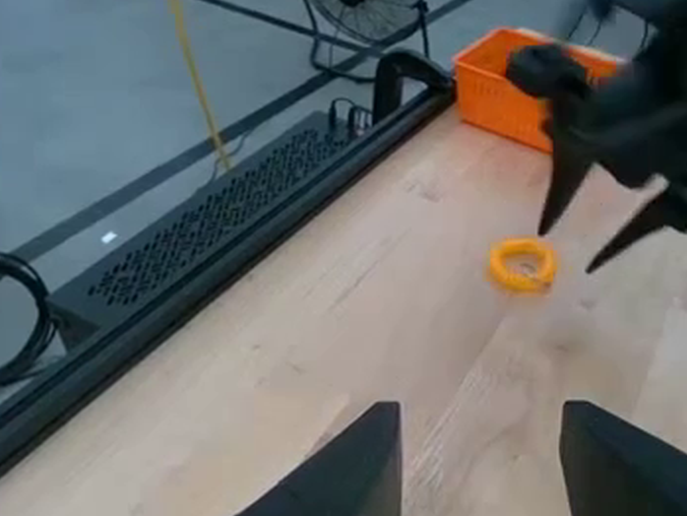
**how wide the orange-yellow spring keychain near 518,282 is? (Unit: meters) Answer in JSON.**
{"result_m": 0.046}

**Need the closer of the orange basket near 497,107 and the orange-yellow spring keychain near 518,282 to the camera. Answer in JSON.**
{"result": "orange-yellow spring keychain"}

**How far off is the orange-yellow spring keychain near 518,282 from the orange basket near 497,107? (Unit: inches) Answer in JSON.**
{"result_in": 8.1}

